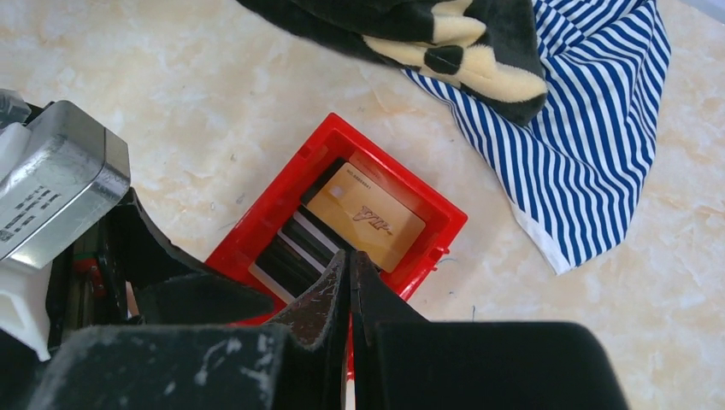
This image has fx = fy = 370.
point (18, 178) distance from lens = 99 millimeters
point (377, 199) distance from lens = 305 millimeters
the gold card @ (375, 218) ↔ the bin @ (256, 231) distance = 94 millimeters
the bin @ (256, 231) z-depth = 266 millimeters
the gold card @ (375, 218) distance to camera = 300 millimeters
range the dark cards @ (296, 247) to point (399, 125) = 142 millimeters
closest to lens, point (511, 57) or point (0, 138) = point (0, 138)
